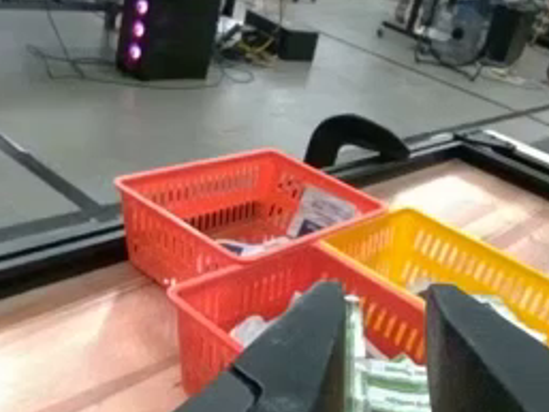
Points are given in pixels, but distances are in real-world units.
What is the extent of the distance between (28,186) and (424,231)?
5.879 feet

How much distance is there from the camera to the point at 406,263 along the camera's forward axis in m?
0.496

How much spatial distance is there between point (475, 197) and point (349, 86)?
2956 mm

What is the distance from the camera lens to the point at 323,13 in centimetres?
425.0

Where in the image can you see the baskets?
(272, 227)

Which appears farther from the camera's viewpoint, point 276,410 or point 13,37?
point 13,37

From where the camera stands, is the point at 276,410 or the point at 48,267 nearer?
the point at 276,410

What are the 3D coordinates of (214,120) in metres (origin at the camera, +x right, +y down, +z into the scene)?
(-0.236, -0.347, 2.841)

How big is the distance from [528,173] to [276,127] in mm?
2216

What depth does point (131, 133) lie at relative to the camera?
2.570 meters

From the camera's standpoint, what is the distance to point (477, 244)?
46.0cm

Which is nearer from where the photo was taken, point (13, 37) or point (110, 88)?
point (110, 88)

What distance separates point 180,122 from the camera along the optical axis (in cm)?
274.8

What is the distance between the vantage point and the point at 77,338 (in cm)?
37.3

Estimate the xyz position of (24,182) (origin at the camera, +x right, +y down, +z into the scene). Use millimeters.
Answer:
(-728, -69, 2089)

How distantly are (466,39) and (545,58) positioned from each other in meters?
0.480

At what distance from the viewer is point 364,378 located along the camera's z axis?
1.089ft

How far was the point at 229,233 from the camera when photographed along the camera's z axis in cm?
50.4
